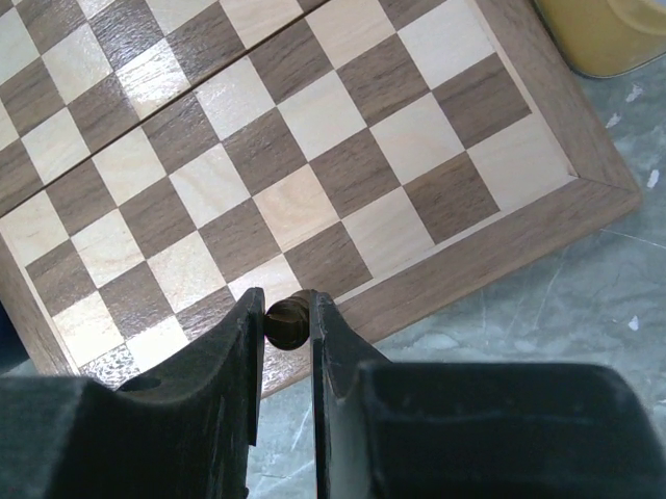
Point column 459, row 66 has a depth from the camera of 19.5 cm.
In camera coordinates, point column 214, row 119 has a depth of 20.8 cm.
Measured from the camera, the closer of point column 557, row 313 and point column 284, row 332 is point column 284, row 332.
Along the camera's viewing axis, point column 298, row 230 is 20.6 cm out.
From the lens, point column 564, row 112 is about 19.1 cm away.
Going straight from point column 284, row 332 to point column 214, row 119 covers 11.5 cm.
